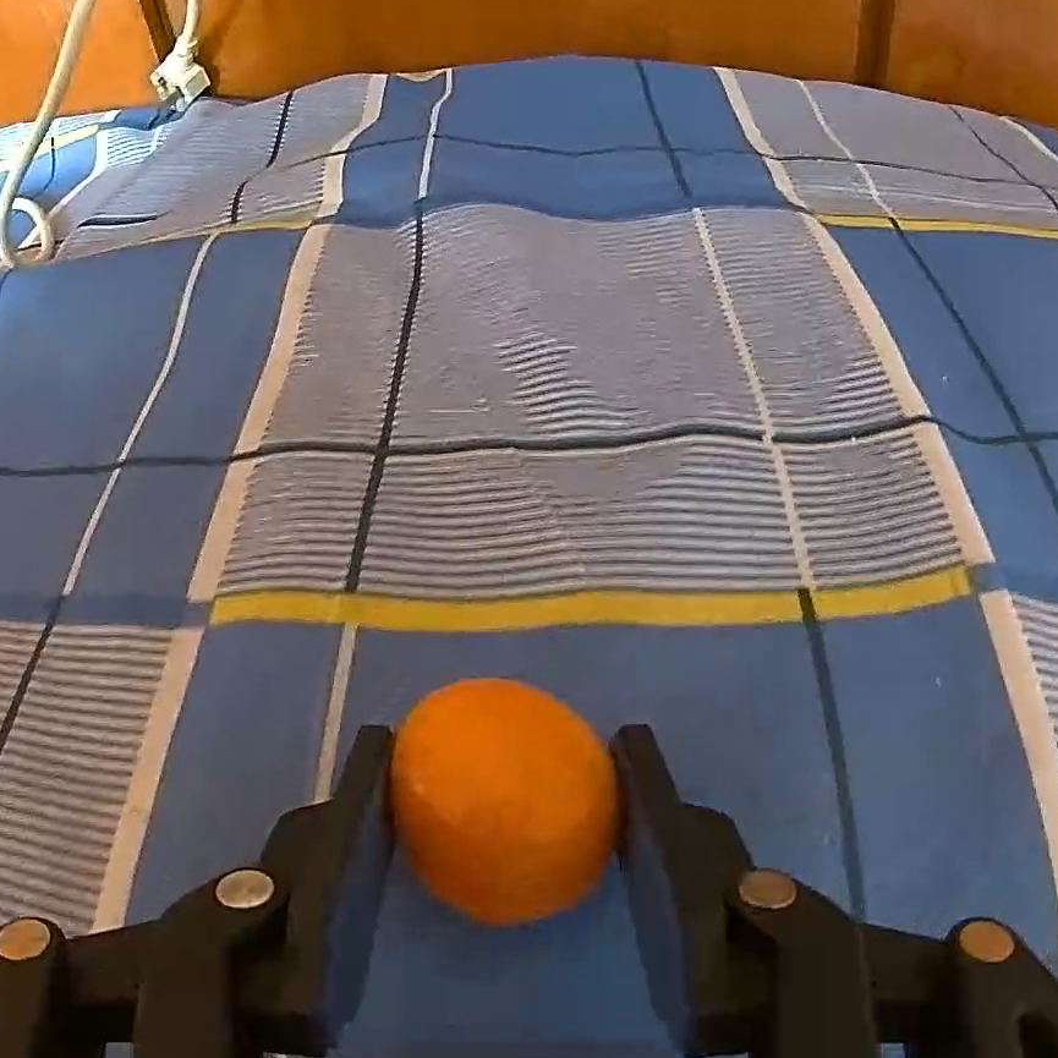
Operator: How wide is the smaller orange fruit at (502, 782), so I know how far to open the claw? Reply in plain English.
Robot: 3.2 centimetres or so.
Operator: What distance is the blue checked bedsheet at (1004, 538) from the camera at? Reply in plain English.
Robot: Looks like 14.3 centimetres.
